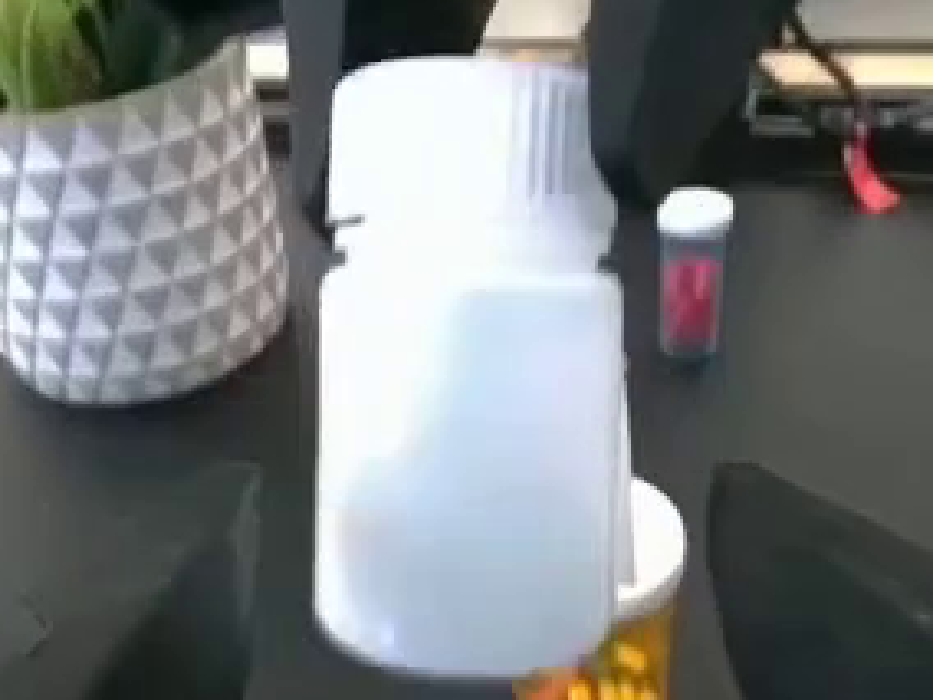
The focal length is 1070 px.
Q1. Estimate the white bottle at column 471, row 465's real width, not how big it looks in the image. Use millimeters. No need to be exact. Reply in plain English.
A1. roughly 32 mm

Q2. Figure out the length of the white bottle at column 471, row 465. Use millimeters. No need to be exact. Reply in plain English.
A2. Probably 63 mm.

